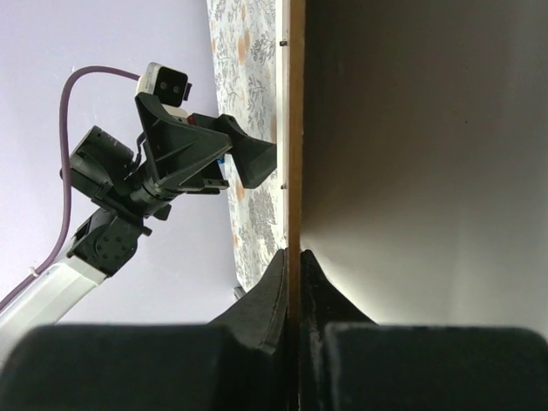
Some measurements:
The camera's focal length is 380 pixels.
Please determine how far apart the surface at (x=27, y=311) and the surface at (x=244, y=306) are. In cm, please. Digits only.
48.5
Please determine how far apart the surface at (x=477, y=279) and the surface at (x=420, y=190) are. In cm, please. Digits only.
6.3
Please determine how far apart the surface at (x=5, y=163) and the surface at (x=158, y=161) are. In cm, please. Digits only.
57.7
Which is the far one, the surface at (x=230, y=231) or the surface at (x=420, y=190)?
surface at (x=230, y=231)
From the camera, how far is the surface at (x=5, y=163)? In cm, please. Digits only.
76.6
